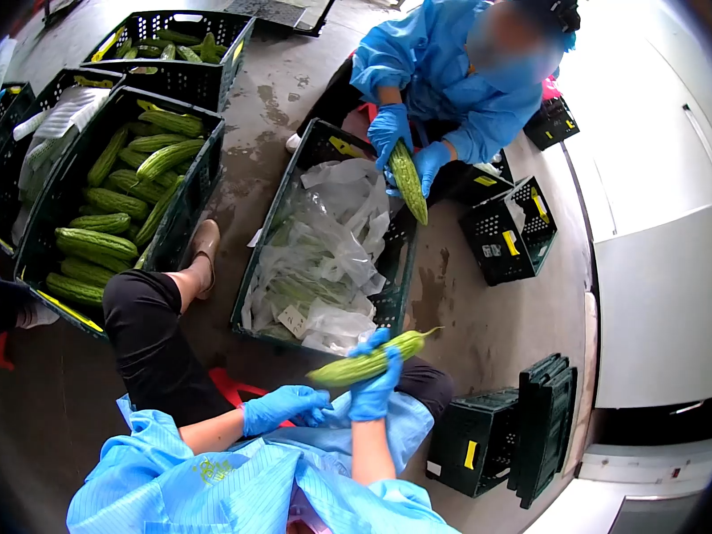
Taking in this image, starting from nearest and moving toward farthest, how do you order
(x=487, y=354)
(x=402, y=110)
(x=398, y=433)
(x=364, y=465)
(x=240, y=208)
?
(x=364, y=465) → (x=398, y=433) → (x=402, y=110) → (x=240, y=208) → (x=487, y=354)

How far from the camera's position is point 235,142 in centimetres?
87.2

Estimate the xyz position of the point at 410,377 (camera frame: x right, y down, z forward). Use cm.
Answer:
(11.2, 22.3, 51.8)

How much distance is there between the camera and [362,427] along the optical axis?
42.7 centimetres

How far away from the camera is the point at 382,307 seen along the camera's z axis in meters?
0.777

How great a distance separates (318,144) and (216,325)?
669mm

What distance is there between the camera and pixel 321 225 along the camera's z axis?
0.794 meters

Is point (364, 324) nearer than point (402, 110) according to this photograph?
No

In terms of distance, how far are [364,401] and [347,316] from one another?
1.071 ft

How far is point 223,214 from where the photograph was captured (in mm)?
815

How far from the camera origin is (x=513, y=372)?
133.9cm

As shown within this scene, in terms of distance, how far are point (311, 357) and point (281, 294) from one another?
10.46 inches

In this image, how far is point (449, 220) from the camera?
1.275 meters

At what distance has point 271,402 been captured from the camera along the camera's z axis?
15.42 inches

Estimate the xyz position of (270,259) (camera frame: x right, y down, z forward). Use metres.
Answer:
(-0.246, -0.021, 0.767)

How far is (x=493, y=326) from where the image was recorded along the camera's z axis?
1288 millimetres

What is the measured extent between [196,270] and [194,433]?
1.439 feet

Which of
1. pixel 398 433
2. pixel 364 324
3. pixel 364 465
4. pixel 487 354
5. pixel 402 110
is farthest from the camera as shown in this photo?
pixel 487 354

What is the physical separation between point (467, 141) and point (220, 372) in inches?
36.35

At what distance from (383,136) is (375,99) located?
13.3 cm

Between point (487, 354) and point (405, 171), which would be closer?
point (405, 171)

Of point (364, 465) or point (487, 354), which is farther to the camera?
point (487, 354)

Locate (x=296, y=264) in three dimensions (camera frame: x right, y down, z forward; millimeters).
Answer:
(-178, -8, 816)
